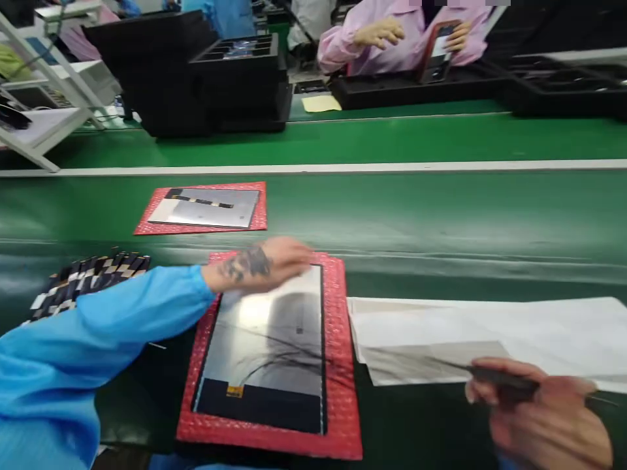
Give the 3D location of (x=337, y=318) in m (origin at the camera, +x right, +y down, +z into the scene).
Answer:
(0.029, 0.151, 0.297)

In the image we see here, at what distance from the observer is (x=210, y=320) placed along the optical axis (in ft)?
0.859

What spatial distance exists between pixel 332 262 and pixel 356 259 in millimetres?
56

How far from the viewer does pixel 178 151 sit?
2.074ft

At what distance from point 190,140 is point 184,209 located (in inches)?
17.95

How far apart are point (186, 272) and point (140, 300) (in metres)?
0.055

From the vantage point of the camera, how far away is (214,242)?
379 millimetres

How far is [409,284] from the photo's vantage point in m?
0.391

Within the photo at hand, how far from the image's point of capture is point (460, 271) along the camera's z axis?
1.327 feet

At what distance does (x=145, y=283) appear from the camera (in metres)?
0.177

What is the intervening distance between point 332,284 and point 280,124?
0.665 meters

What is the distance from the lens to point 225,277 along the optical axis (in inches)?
8.11

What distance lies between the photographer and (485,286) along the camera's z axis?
41.2cm

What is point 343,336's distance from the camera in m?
0.286

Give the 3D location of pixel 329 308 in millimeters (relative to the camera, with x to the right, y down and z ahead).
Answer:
(19, 135, 300)

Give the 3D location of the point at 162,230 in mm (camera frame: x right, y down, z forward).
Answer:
(-324, -14, 374)
